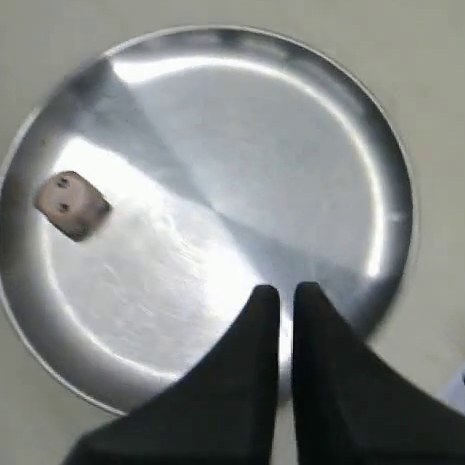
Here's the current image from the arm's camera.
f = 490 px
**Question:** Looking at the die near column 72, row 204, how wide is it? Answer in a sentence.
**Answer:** A gripper closing on the die near column 72, row 204 needs an opening of about 4.2 cm.

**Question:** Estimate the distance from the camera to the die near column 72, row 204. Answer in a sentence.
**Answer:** The z-distance from the camera to the die near column 72, row 204 is 28.7 cm.

